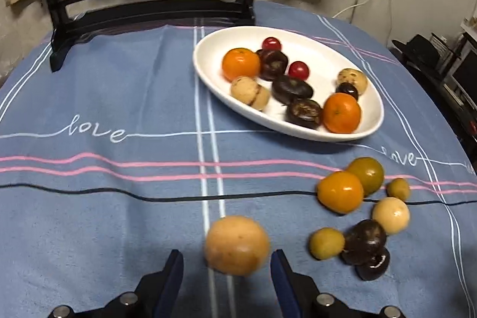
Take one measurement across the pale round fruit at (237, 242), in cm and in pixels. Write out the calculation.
True size: about 4.1 cm
Opposite edges: (232, 274), (242, 216)
Size in pixels = sqrt((242 - 232)^2 + (274 - 216)^2) = 59 px
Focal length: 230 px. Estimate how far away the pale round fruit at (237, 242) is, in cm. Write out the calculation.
Depth = focal length * true size / size in pixels = 230 * 4.1 / 59 = 16.0 cm
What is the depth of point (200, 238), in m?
0.175
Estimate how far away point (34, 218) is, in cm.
15.6
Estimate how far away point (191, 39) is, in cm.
32.2
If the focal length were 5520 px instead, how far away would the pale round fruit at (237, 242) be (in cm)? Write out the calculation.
Depth = focal length * true size / size in pixels = 5520 * 4.1 / 59 = 383.6 cm
